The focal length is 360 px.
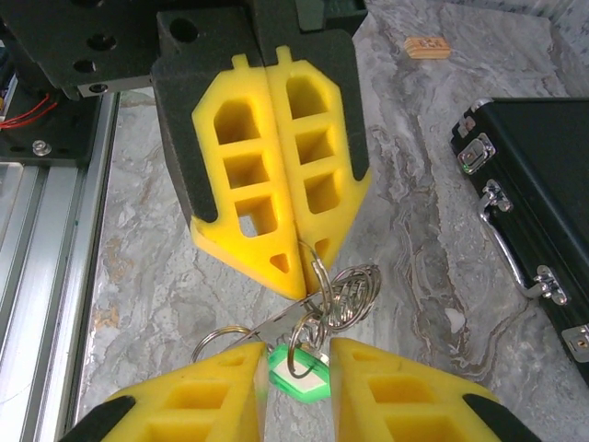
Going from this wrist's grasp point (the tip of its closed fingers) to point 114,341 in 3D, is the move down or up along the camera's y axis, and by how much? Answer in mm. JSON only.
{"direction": "down", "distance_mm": 48}

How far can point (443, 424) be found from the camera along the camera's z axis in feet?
0.192

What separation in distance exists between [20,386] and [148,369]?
7.6 centimetres

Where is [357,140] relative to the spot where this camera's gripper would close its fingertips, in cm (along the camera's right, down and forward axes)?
(1.6, -5.8, 0.7)

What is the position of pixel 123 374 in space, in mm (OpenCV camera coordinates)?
(-116, 103, 240)

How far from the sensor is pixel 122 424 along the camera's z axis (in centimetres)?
5.7

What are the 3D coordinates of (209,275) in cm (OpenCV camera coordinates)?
(-6.9, 4.3, 28.6)

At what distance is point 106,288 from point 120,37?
0.733ft

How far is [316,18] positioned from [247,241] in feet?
0.195

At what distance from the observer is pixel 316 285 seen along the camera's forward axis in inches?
4.05

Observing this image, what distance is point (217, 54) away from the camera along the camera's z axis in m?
0.084

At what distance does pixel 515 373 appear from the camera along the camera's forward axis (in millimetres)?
298

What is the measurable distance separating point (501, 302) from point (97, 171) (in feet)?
1.257

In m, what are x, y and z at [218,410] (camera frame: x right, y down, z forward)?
(-0.013, 0.032, 0.061)

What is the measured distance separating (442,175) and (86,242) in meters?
0.353

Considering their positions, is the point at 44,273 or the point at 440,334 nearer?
the point at 44,273

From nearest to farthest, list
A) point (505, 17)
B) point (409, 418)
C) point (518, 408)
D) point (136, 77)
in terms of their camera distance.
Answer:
point (409, 418) < point (136, 77) < point (518, 408) < point (505, 17)

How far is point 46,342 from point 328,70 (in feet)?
0.856

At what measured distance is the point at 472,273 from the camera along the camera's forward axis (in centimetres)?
34.0

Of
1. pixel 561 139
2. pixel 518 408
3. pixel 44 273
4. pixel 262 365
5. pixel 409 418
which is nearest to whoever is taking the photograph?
pixel 409 418

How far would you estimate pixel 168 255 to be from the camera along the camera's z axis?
0.287 m

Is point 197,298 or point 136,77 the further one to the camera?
point 197,298

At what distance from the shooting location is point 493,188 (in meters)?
0.352

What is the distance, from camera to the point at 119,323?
0.838 ft

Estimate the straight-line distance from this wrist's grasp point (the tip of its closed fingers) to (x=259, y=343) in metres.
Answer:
0.012

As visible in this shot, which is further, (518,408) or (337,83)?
(518,408)

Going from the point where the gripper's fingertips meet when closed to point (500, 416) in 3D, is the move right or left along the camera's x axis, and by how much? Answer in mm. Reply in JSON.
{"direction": "right", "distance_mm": 31}
